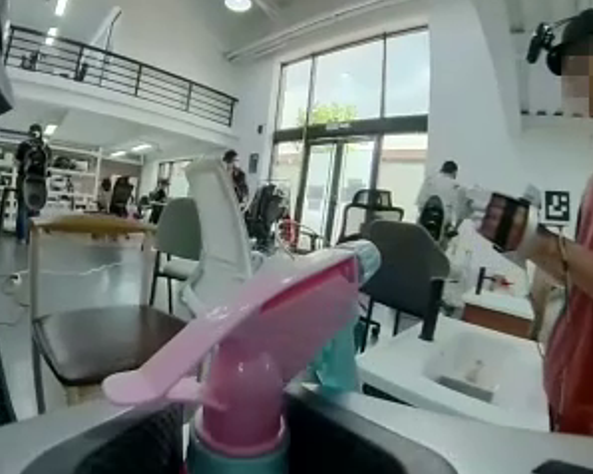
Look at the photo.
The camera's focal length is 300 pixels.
The actual distance between the surface at (156, 68) and the surface at (263, 301) is close to 6408 millimeters.
Between the surface at (38, 307) and the surface at (70, 12), the more distant from the lens is the surface at (70, 12).
Seen from the camera, the surface at (343, 263) lies at a depth of 111 millimeters.
The surface at (263, 301) has a depth from the camera of 90 millimeters.
